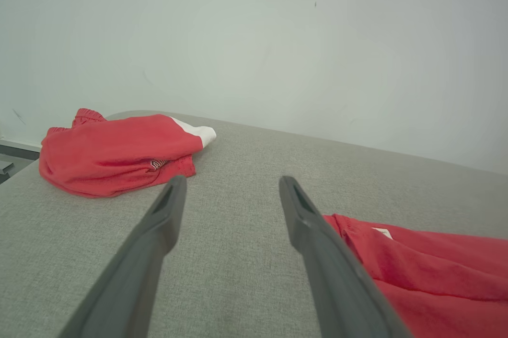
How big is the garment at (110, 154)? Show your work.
Actual size ≈ 18.9 cm
Edge pixels: (41, 149), (191, 161)
Size in the image = √((191 - 41)² + (161 - 149)²) = 150 px
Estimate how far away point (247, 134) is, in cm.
43.6
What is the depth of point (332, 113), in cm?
63.3
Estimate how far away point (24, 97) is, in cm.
72.2
